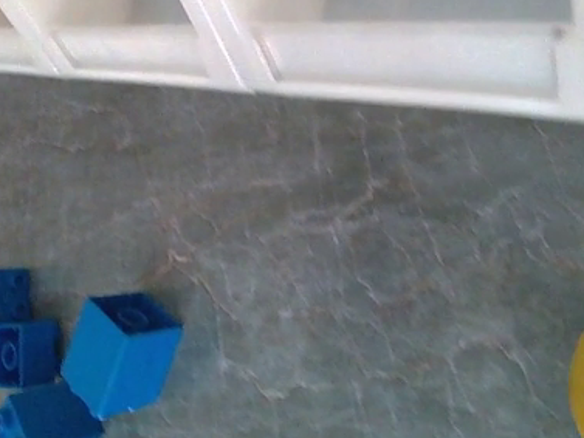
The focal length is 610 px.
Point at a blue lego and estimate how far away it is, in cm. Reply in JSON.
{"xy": [118, 352], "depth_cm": 24.4}
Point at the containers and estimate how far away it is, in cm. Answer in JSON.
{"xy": [228, 45], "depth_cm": 20.7}
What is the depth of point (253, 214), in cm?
25.1
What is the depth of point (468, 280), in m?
0.193
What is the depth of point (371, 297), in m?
0.213
